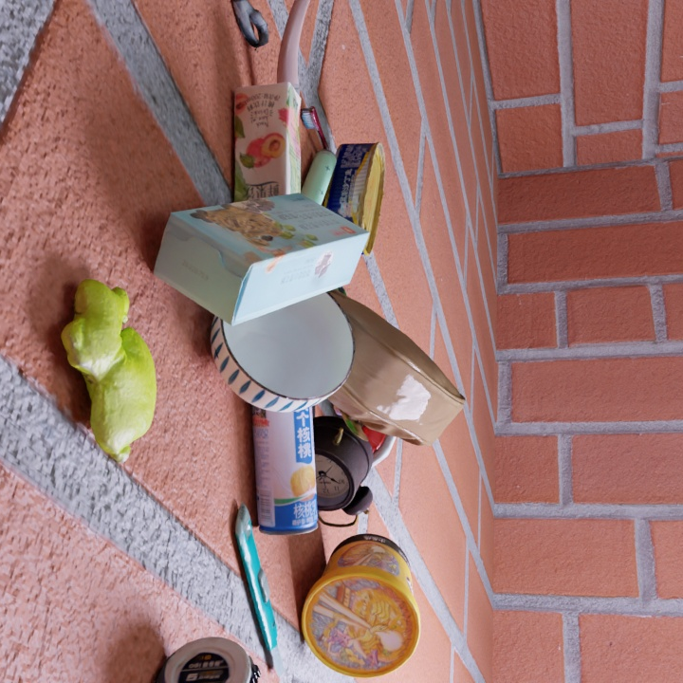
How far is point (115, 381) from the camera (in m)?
0.502
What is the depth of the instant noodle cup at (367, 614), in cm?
91.2
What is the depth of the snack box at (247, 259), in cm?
64.8
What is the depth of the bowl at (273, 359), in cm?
70.3
